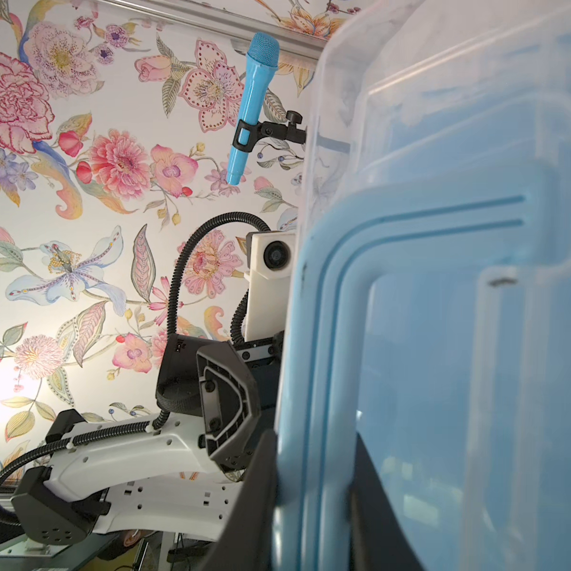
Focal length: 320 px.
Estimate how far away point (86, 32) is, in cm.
62.9
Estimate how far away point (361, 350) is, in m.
0.08
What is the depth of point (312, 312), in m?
0.07
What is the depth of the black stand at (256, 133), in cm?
54.0
